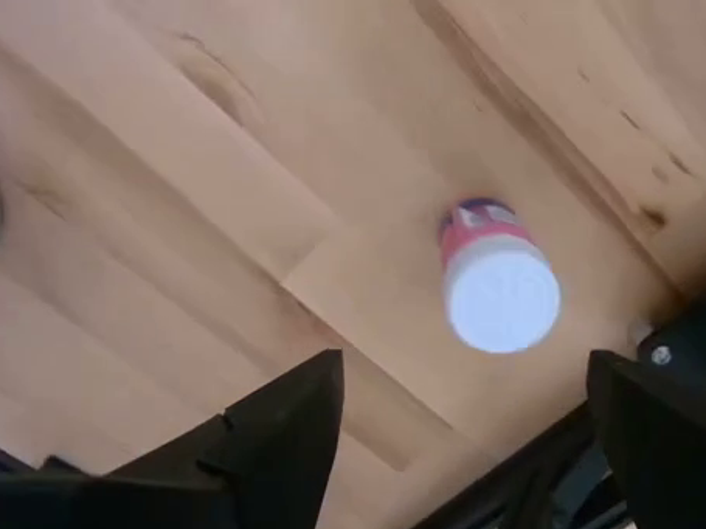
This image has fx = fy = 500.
Does the white cap measure less than 20 mm from side to side? (yes/no)
=> no
In this picture, how far from the camera is the white cap in mm? Leave out the unit.
=> 164
